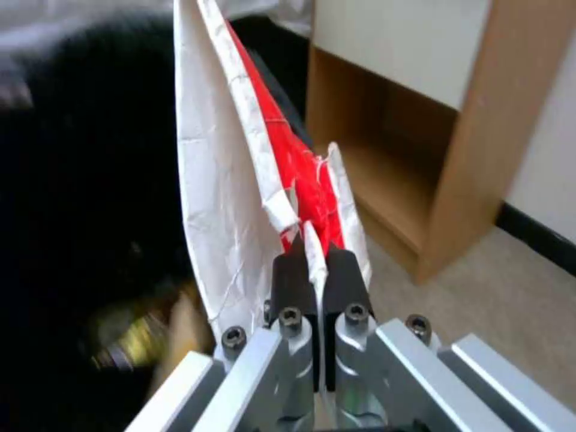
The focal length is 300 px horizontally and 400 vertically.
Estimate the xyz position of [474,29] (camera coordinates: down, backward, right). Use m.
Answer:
(-0.190, -0.406, 0.258)

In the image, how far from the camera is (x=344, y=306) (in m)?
0.094

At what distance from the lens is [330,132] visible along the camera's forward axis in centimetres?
83.1

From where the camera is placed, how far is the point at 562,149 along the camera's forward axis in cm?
60.5

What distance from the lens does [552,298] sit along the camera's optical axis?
23.04 inches

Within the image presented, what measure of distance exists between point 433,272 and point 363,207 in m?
0.176

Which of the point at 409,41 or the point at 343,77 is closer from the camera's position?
the point at 409,41

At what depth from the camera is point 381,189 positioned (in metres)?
0.698

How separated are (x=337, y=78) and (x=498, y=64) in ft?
1.279

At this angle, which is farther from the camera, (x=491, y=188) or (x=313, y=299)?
(x=491, y=188)

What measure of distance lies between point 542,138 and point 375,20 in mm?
421

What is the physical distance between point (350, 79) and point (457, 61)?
38.7cm

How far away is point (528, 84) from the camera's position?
0.524 meters

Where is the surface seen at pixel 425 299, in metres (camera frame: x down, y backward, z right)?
(0.124, -0.571, 0.266)

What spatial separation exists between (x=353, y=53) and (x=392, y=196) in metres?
0.254

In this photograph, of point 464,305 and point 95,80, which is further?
point 464,305

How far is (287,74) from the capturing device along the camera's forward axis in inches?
31.29

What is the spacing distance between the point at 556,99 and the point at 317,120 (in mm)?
503

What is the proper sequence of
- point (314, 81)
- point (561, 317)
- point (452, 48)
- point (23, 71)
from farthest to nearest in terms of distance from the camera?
point (314, 81)
point (561, 317)
point (452, 48)
point (23, 71)

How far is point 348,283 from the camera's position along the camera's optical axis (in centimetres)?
10.3

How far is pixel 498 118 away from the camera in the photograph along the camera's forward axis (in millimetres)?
509

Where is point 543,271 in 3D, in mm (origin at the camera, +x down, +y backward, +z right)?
(93, -632, 552)

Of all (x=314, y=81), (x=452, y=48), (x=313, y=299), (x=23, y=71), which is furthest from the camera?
(x=314, y=81)
